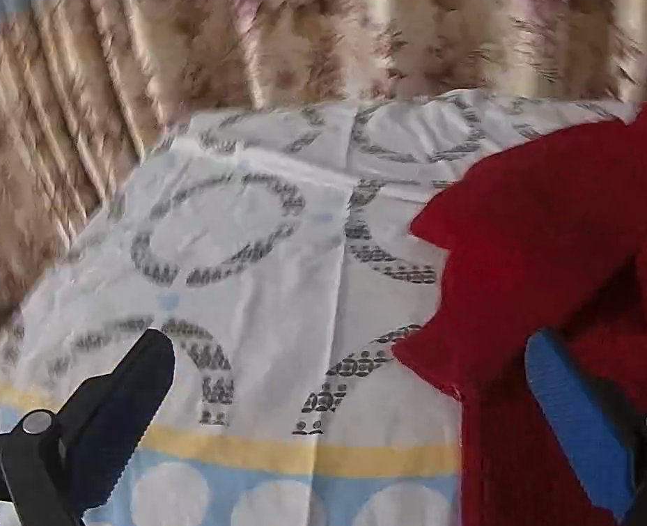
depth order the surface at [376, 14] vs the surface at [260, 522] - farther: the surface at [376, 14]
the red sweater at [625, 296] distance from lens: 0.221 metres
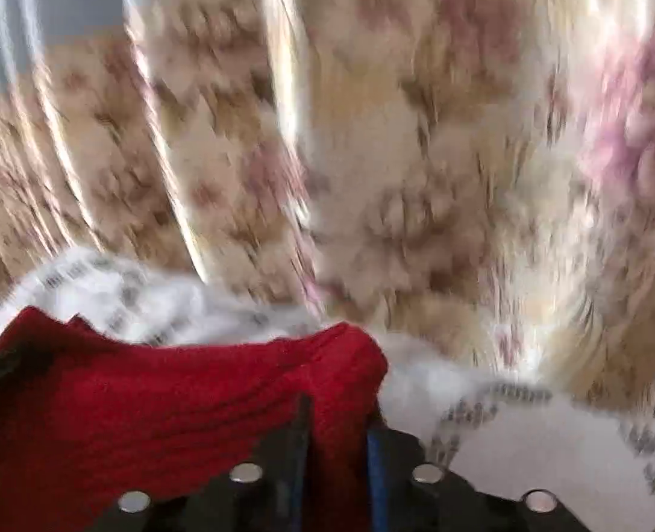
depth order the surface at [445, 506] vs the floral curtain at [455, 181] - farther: the floral curtain at [455, 181]
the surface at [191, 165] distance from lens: 0.422 metres
